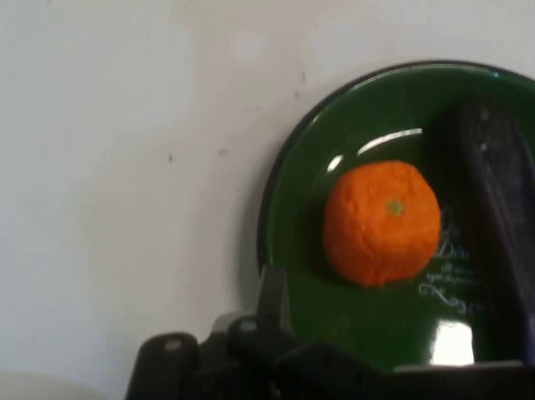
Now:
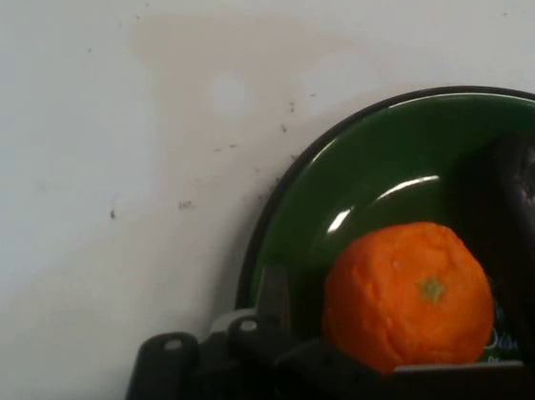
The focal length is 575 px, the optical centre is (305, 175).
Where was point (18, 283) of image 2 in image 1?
[105, 203]
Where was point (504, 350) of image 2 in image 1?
[458, 259]
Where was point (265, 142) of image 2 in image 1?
[282, 103]
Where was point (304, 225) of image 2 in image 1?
[310, 165]
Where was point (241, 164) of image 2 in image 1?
[263, 120]
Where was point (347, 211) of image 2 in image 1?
[342, 156]
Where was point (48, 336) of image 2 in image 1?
[127, 240]
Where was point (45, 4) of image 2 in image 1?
out of view
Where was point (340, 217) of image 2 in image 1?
[336, 160]
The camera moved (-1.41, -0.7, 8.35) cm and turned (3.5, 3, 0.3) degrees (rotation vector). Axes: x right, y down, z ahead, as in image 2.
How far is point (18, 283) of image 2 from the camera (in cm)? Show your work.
In image 1: (105, 203)
Lens distortion: small
Corrected for the turn = (105, 203) rotated by (-3.5, -3, -0.3) degrees = (70, 240)
Disparity in x = 70 - 18 = 52 px
Pixels from centre = 70 - 305 = -235 px
Depth = (focal length · move right - pixels from centre · move ahead) / disparity = (575 · (-1.41) - (-235) · 8.35) / 52 = (-810.75 - (-1962.25)) / 52 = 1151.5 / 52 = 22.1 cm
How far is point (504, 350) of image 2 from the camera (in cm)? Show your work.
In image 1: (458, 259)
Lens distortion: small
Corrected for the turn = (458, 259) rotated by (-3.5, -3, -0.3) degrees = (428, 293)
Disparity in x = 428 - 504 = -76 px
Pixels from centre = 428 - 305 = 123 px
Depth = (focal length · move right - pixels from centre · move ahead) / disparity = (575 · (-1.41) - 123 · 8.35) / (-76) = (-810.75 - 1027.05) / (-76) = -1837.8 / (-76) = 24.2 cm
